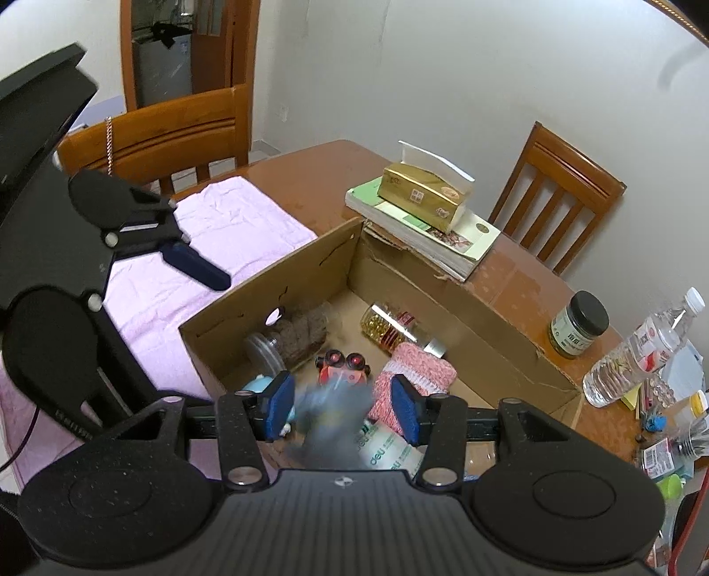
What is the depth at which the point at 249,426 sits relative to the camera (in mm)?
77

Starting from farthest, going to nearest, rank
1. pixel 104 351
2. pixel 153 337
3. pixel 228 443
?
pixel 153 337 → pixel 104 351 → pixel 228 443

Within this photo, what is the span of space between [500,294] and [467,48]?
3.409 ft

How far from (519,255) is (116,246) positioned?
59.3 centimetres

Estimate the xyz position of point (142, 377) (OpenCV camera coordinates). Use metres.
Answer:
(-0.083, 0.031, 0.116)

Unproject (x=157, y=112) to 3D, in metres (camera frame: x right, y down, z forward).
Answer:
(-0.342, -0.352, 0.462)

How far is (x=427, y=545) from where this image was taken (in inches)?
1.52

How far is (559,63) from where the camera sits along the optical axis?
0.684 meters

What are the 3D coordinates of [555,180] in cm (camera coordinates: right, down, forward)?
(72.1, -42.0, 89.4)

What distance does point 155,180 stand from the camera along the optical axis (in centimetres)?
54.3

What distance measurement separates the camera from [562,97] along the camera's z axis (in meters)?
0.756

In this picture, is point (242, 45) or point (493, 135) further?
point (242, 45)

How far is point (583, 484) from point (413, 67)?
1459 mm

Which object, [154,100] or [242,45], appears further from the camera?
[154,100]

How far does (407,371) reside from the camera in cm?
28.8

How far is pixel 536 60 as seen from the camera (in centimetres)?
73.5

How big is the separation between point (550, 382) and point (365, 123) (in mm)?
1480

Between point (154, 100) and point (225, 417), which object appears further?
point (154, 100)

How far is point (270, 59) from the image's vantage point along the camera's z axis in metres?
1.563

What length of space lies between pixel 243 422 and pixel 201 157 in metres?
0.650

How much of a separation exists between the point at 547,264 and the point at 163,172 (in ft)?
4.045

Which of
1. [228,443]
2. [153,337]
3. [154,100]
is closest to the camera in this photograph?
[228,443]

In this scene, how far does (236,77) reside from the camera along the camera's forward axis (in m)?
1.632
